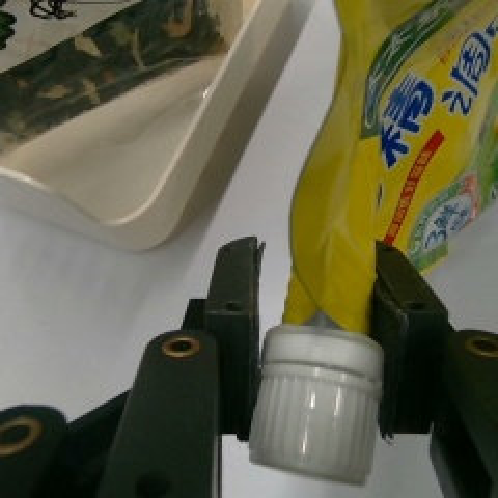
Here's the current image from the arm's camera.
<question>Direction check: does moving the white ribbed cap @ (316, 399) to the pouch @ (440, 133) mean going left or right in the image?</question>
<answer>Right</answer>
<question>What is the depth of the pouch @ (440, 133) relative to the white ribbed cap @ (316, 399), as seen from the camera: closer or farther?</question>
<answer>Farther</answer>
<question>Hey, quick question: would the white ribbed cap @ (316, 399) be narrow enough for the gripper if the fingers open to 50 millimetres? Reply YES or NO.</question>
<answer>YES</answer>
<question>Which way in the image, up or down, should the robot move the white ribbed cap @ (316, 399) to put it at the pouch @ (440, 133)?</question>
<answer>Up</answer>
